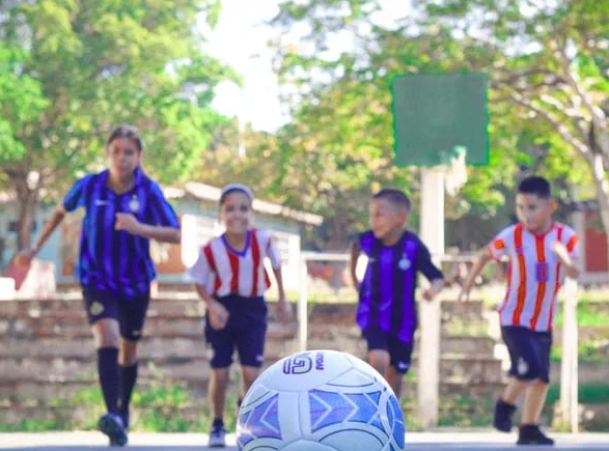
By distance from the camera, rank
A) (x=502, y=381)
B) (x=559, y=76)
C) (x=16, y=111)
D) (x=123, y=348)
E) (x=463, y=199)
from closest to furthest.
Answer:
(x=123, y=348), (x=502, y=381), (x=559, y=76), (x=16, y=111), (x=463, y=199)

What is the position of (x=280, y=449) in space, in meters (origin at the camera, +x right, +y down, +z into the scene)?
(-0.09, 0.81, 6.17)

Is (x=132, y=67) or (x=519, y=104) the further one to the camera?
(x=132, y=67)

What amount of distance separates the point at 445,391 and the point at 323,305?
3626 mm

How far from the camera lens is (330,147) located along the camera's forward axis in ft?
98.9

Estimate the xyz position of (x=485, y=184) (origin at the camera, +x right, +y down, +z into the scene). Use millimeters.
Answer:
(3334, -766, 31651)

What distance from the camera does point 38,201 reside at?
52.5 m

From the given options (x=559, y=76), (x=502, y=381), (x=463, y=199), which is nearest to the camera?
(x=502, y=381)

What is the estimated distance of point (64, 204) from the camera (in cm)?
1187

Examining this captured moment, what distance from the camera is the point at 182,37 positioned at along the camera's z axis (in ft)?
166

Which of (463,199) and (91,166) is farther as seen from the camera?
(463,199)

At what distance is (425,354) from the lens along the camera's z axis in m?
16.8

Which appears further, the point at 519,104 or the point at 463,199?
the point at 463,199

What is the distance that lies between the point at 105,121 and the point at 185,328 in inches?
1096

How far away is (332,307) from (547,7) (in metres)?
8.26

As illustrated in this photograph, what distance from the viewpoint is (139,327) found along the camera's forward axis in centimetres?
1191

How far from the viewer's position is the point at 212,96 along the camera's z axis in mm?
50546

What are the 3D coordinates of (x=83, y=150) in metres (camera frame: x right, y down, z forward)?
(-6.20, -2.10, 47.88)

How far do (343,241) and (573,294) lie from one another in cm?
4358

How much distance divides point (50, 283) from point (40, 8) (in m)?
9.37

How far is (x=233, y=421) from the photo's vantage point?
681 inches

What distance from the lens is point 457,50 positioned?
28054mm

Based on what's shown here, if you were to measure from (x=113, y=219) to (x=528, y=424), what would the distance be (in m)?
3.47
